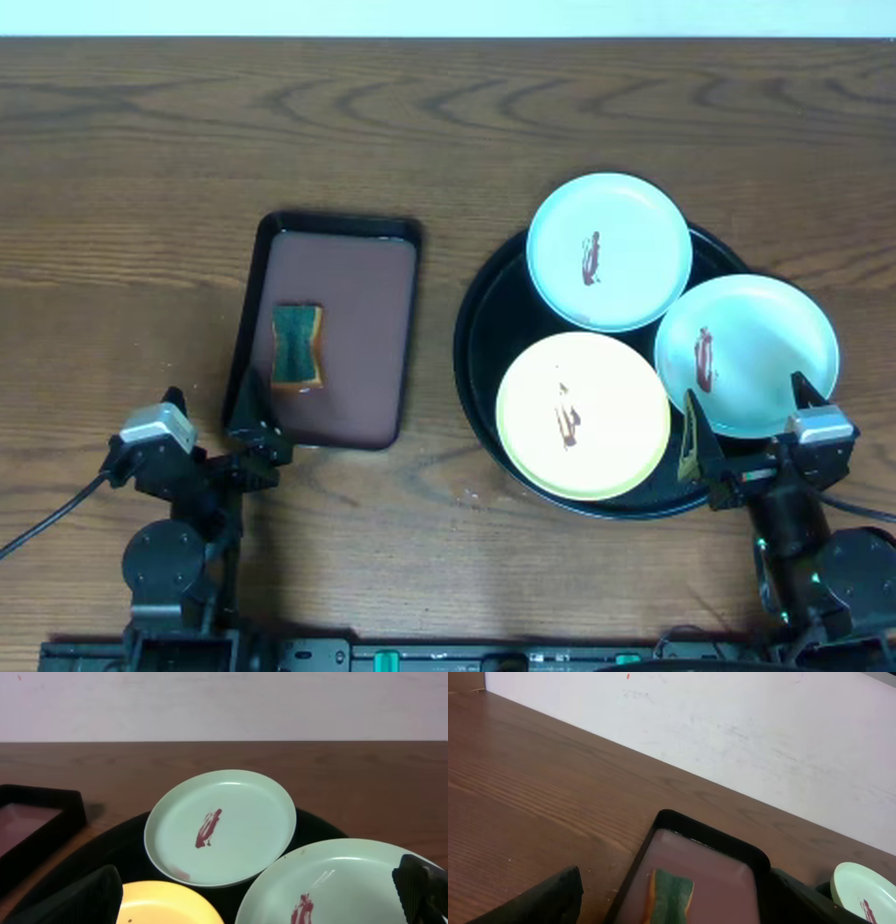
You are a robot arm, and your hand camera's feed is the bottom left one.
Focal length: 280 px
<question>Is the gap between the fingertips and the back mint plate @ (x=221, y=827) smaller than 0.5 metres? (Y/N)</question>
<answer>Y</answer>
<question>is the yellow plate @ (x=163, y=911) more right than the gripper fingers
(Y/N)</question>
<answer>N</answer>
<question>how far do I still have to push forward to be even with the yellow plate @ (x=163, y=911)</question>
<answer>0.116 metres</answer>
